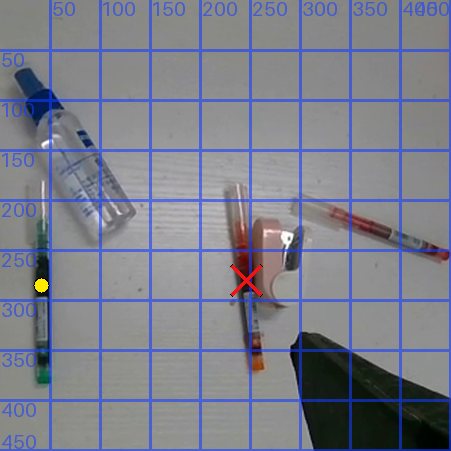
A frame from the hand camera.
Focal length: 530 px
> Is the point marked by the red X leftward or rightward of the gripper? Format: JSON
{"value": "right"}
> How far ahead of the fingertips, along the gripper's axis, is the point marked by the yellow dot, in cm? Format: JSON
{"value_cm": 14.4}
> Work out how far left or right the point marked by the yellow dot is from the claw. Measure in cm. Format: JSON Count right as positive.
{"right_cm": -7.1}
